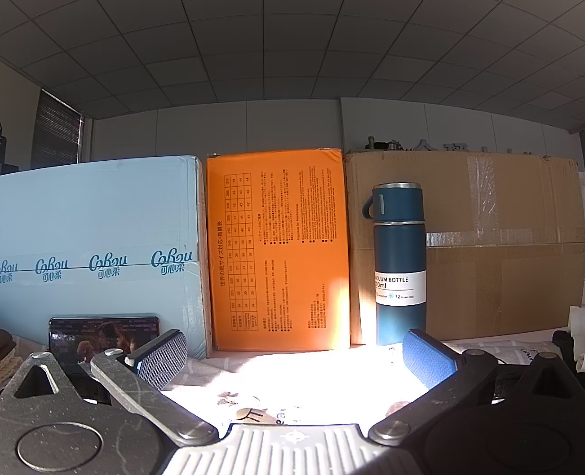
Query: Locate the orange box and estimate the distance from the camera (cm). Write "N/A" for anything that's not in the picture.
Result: <277, 249>, 45.9 centimetres
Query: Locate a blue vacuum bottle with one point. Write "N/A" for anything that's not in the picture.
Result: <398, 258>
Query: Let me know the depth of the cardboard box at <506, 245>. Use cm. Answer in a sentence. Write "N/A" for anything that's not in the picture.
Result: The cardboard box at <506, 245> is at a depth of 42.1 centimetres.
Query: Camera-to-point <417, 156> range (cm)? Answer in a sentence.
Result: From the lens, point <417, 156> is about 44.8 centimetres away.
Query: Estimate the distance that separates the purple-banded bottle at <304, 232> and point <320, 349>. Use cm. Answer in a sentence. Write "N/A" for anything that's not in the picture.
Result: N/A
